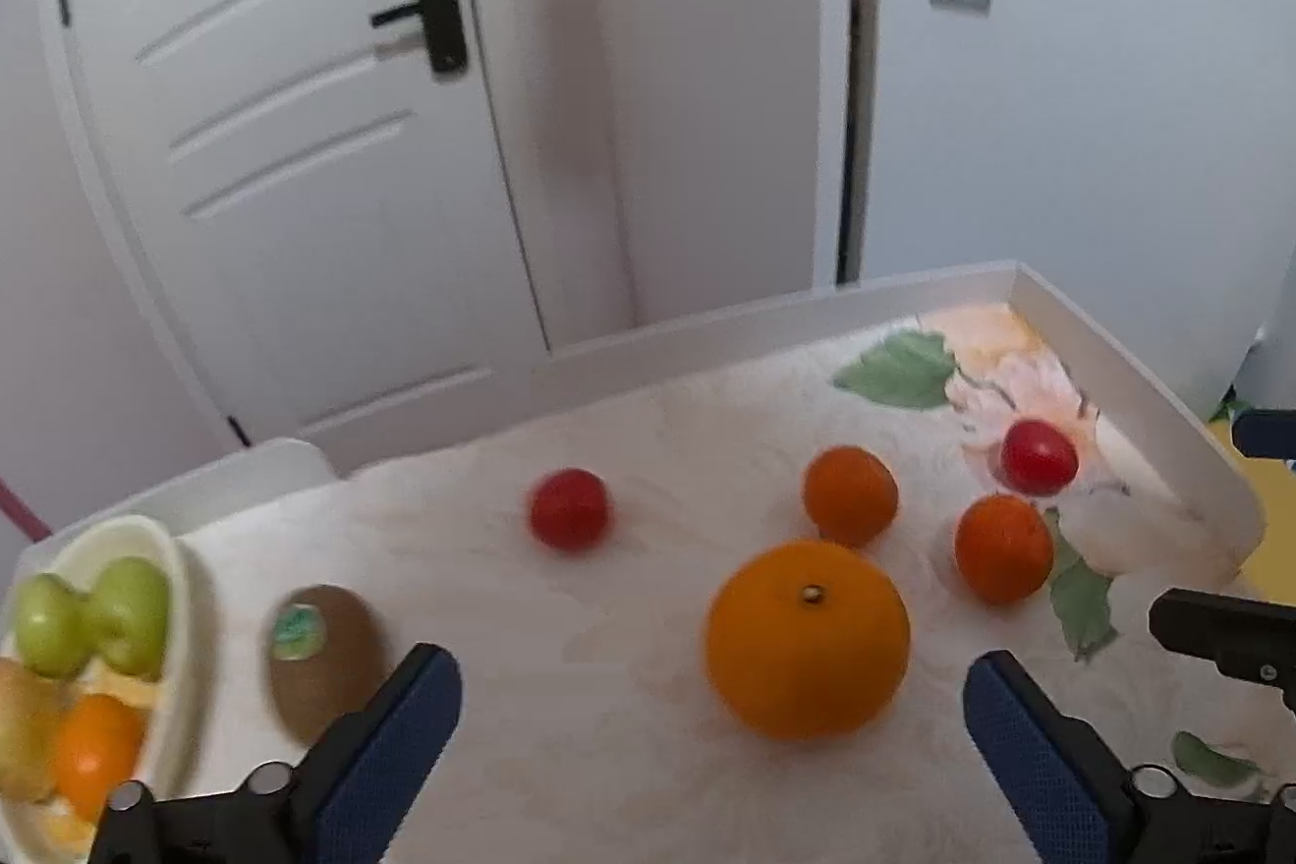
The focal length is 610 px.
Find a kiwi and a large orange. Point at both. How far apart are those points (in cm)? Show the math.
Kiwi: at (319, 661), depth ≈ 15.8 cm
Large orange: at (806, 638), depth ≈ 14.9 cm
Difference across the image ≈ 15.2 cm
Depth difference = 15.8 − 14.9 = 0.9 cm
Total distance = √(difference across the image² + depth difference²) = √(15.2² + 0.9²) = 15.2 cm
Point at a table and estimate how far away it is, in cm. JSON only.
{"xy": [671, 862], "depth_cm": 14.9}
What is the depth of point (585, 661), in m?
0.20
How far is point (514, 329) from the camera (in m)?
1.15
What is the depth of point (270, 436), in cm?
108.4
